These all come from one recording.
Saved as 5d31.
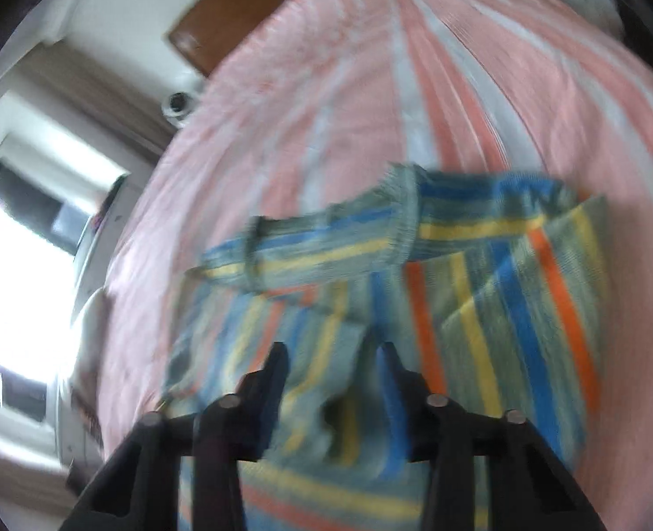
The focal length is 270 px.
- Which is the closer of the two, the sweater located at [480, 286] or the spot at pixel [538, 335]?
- The spot at pixel [538, 335]
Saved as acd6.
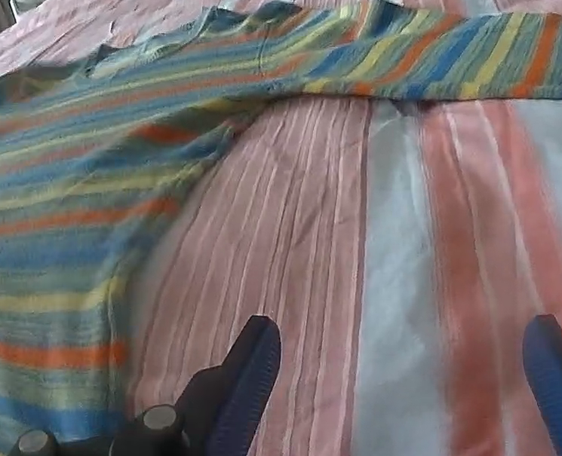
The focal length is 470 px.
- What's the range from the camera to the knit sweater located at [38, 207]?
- Around 273 mm
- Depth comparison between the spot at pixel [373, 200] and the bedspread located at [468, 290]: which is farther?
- The spot at pixel [373, 200]
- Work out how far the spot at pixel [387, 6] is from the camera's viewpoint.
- Around 342 mm
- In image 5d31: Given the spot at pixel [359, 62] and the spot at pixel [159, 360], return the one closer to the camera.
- The spot at pixel [159, 360]
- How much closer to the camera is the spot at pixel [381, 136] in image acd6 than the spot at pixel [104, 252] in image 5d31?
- 1245 mm
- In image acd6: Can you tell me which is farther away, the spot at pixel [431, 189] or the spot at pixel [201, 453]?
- The spot at pixel [431, 189]
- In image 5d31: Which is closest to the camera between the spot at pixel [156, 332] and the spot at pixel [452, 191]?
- The spot at pixel [452, 191]
